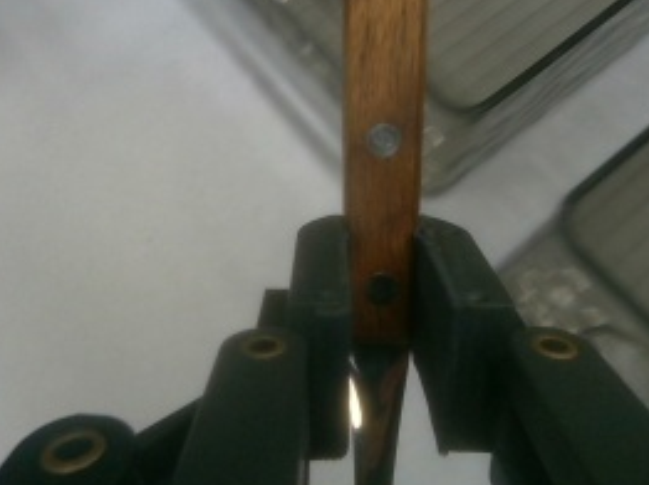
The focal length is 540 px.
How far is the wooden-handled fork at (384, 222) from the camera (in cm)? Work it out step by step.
Actual size: about 1.1 cm
Edge pixels: (348, 222), (417, 222)
Size in the image = 417 - 348 = 69 px
Depth = focal length * actual size / size in the image = 540 * 1.1 / 69 = 8.6 cm
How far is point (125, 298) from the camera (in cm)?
21.9
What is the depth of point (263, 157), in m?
0.23
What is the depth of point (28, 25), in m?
0.26
